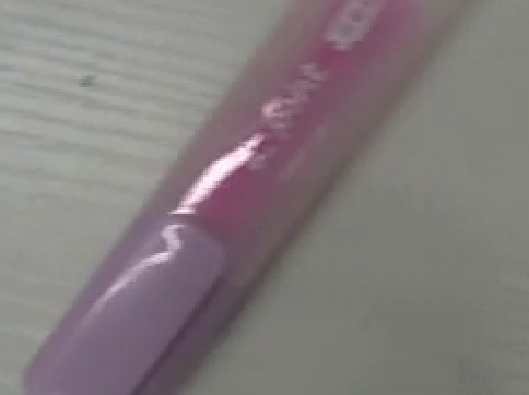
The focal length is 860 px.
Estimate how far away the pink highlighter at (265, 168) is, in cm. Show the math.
Real size ~ 2.5 cm
Endpoints: (205, 123), (314, 204)
Apparent size = sqrt((314 - 205)**2 + (204 - 123)**2) = 136 px
Distance = focal length * real size / apparent size = 860 * 2.5 / 136 = 15.8 cm
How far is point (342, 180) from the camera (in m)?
0.162
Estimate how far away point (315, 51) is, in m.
0.159
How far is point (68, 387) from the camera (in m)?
0.164
